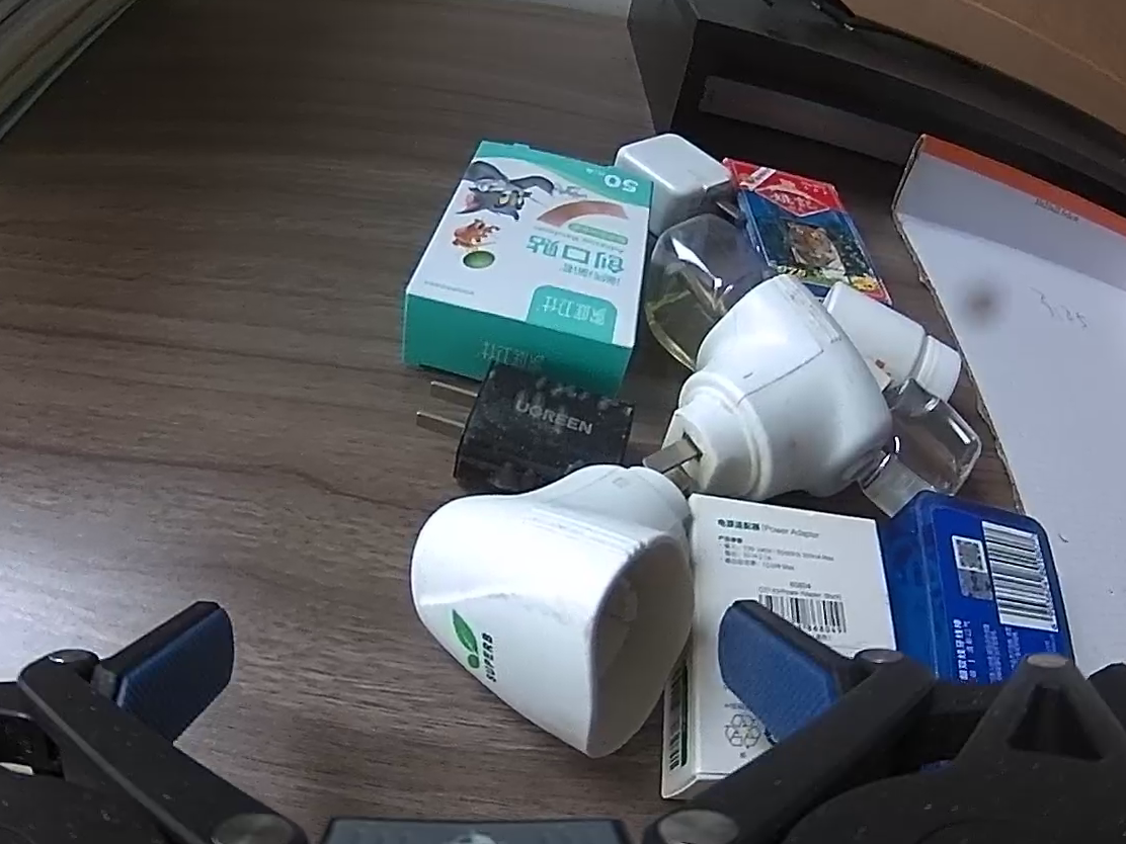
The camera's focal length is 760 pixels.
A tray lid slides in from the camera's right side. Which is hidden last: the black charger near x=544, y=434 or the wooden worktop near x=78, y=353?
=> the wooden worktop
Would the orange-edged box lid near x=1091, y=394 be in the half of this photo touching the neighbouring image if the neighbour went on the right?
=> yes
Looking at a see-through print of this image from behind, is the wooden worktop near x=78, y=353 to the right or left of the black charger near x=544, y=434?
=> right
